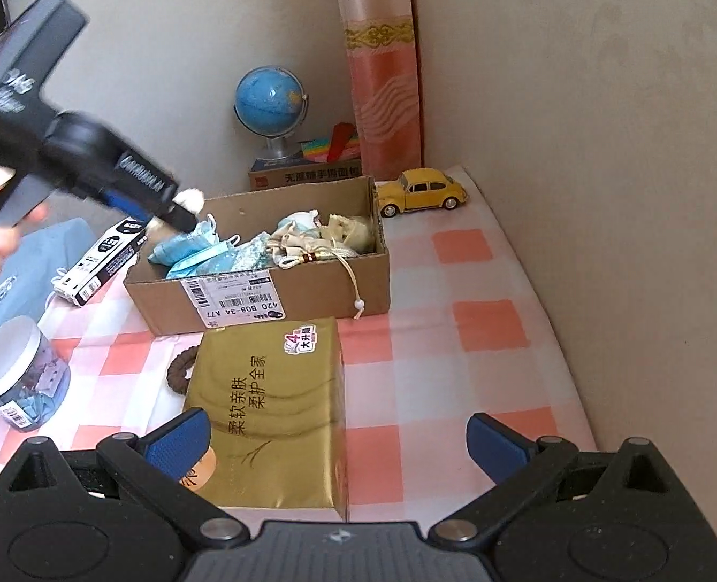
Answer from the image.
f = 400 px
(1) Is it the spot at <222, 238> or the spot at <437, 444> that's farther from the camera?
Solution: The spot at <222, 238>
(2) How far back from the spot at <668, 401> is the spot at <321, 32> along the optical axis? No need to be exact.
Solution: 34 in
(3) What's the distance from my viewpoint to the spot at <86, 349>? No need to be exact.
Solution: 14 in
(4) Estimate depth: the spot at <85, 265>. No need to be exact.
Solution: 17 in
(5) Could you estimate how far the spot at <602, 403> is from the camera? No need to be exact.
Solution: 9 in
